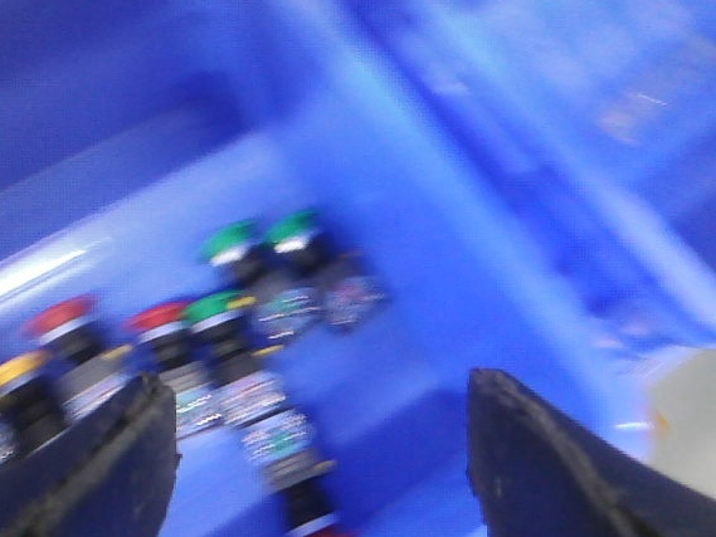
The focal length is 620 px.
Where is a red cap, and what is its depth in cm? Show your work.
Location: (160, 315)
Endpoints: (129, 325), (186, 306)
Apparent span = √((186 - 129)² + (325 - 306)²) = 60 px
Physical span ≈ 3.3 cm
Depth = focal length · physical span / apparent span = 620 · 3.3 / 60 = 34.1 cm
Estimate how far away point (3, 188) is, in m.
0.398
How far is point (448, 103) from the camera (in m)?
0.300
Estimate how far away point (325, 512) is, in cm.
33.0
